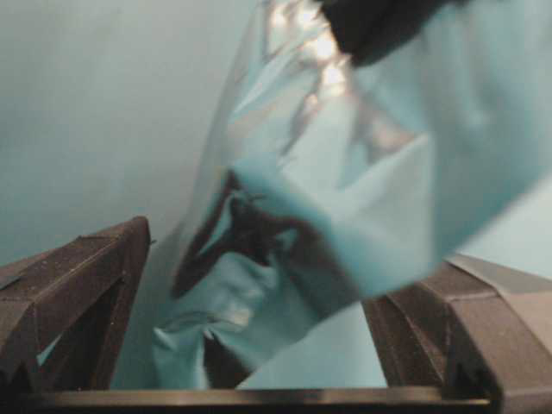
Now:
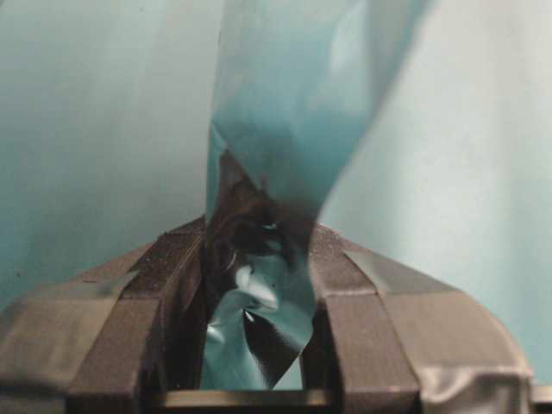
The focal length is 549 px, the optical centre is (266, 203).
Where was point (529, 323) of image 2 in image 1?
hidden
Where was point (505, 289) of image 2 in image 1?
hidden
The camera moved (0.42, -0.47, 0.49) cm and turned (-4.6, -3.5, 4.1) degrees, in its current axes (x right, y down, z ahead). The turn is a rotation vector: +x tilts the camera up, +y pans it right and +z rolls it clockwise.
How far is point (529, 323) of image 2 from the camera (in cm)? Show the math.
In image 1: hidden, so can't triangulate
Depth by eye ≈ 14.2 cm
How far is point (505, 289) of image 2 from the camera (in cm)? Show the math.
In image 1: hidden, so can't triangulate
Depth by eye ≈ 14.6 cm
